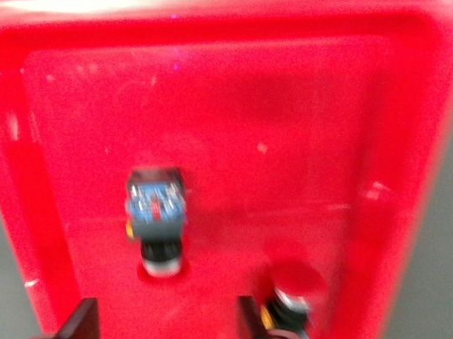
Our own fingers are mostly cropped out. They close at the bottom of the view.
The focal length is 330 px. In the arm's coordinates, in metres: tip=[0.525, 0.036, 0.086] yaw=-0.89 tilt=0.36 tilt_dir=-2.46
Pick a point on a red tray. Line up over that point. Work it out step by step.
Red tray: at (255, 121)
Spot straight below the gripper: (173, 254)
Offset right in the image ≈ 0.054 m
Offset up in the image ≈ 0.081 m
Image right, in the arm's axes = (cos(yaw), sin(yaw)) = (cos(-0.89), sin(-0.89)) = (0.629, -0.777)
Image up, in the arm's axes = (-sin(yaw), cos(yaw)) = (0.777, 0.629)
Move = offset right · image right + offset up · image up = 0.054 · (0.629, -0.777) + 0.081 · (0.777, 0.629) = (0.097, 0.009) m
New position = tip + move = (0.525, 0.036) + (0.097, 0.009) = (0.622, 0.045) m
Distance to move = √(0.097² + 0.009²) = 0.097 m
Lined up before the move (within 0.02 m)? 0.097 ≥ 0.02, so no
